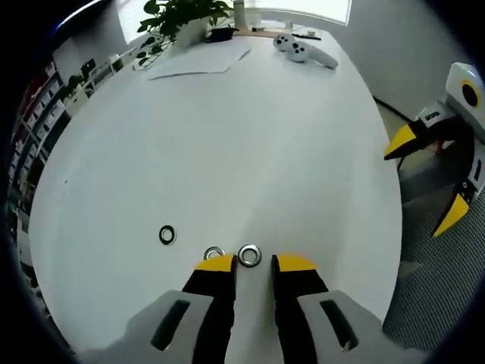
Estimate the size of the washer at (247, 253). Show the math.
Physical size: about 1.9 cm
Edge pixels: (239, 250), (260, 260)
Size in pixels = sqrt((260 - 239)^2 + (260 - 250)^2) = 23 px
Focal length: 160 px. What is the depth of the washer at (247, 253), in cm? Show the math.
Depth = focal length * physical size / size in pixels = 160 * 1.9 / 23 = 13.2 cm
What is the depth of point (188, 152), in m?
0.174
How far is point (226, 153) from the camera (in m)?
0.171
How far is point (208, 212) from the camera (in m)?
0.143
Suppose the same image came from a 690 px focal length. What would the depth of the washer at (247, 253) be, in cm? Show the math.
Depth = focal length * physical size / size in pixels = 690 * 1.9 / 23 = 57.0 cm
